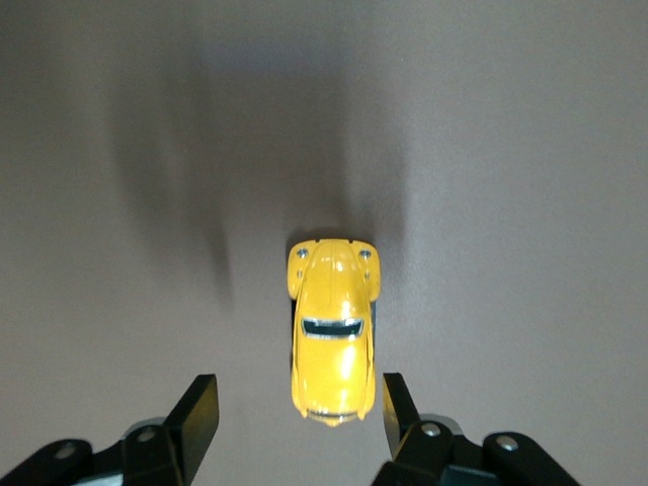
### How far is point column 541, row 168 located from point column 452, row 306 (mm)?
83 mm.

### How far does the camera sit from point column 161, row 249 (mm)?
212 mm.

### does point column 449, row 93 sit further than 100 mm away from the lens
Yes.

### Between point column 128, row 366 and point column 338, row 179, what's closest to the camera?
Point column 338, row 179.

### Measure the straight-line distance from point column 338, row 179 to point column 161, row 249. Use mm.
103 mm.

